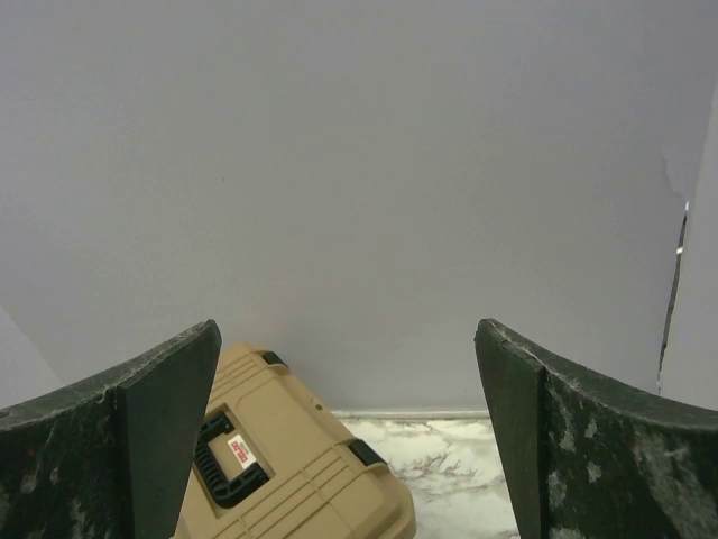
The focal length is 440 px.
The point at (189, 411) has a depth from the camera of 123 mm.
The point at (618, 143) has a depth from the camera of 555 mm.
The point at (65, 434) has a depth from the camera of 74 mm.
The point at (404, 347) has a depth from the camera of 781 mm.
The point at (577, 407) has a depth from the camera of 79 mm.
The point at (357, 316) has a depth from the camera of 759 mm.
